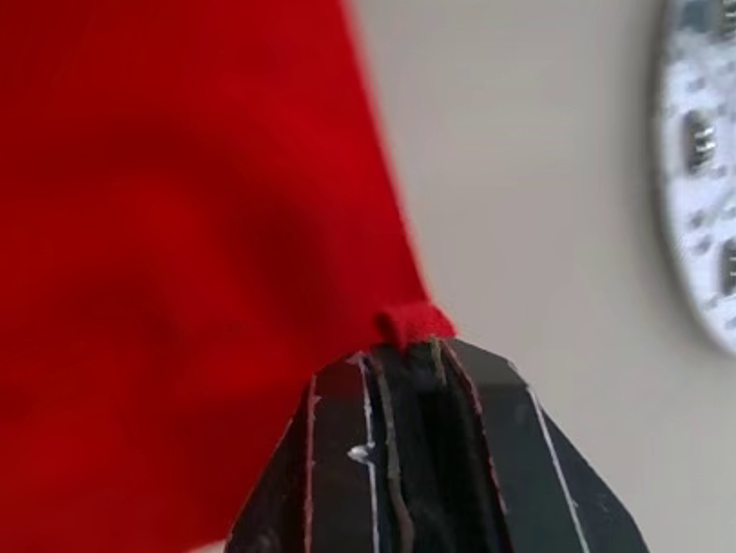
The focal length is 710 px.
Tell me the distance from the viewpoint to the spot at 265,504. The depth is 6.4 cm.
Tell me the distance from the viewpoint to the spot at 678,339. The depth is 30.4 cm.
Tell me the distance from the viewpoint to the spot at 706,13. The depth is 29.6 cm.
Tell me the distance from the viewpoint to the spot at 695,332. The depth is 31.3 cm.
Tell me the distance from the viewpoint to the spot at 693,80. The depth is 29.1 cm.
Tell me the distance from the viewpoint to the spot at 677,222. The depth is 28.3 cm.
